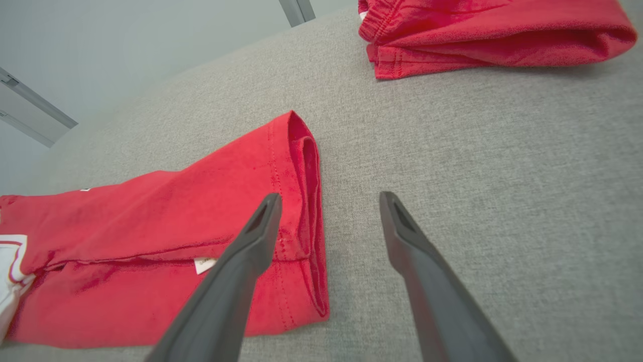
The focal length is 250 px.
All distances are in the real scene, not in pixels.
the spot at pixel (x=485, y=92)–the spot at pixel (x=535, y=83) distance: 3 centimetres
Distance (the spot at pixel (x=492, y=246), the spot at pixel (x=542, y=282)): 2 centimetres
camera-to-spot at pixel (x=271, y=150) distance: 15 centimetres
